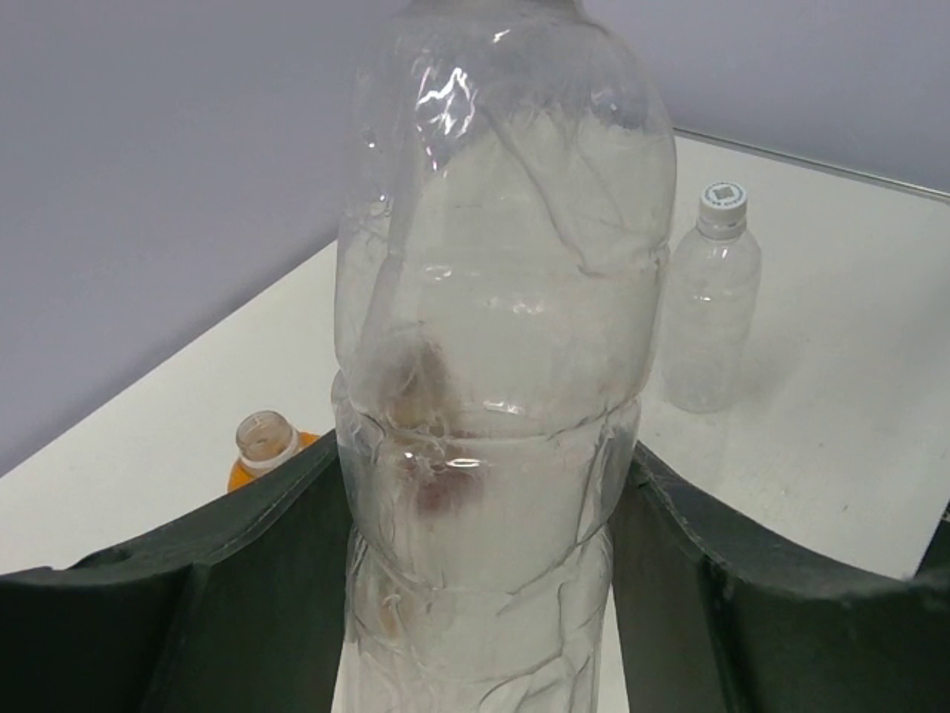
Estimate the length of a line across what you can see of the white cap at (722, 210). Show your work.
Physical size ≈ 3.6 cm
Endpoints: (722, 181), (722, 238)
Size in pixels = 238 − 181 = 57 px
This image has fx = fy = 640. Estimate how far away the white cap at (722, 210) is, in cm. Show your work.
Depth = focal length × physical size ÷ size in pixels = 640 × 3.6 ÷ 57 = 40.4 cm
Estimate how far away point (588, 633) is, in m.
0.11
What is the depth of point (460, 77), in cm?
8.4
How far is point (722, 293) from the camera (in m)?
0.45
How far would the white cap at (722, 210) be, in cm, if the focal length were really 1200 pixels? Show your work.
Depth = focal length × physical size ÷ size in pixels = 1200 × 3.6 ÷ 57 = 75.8 cm
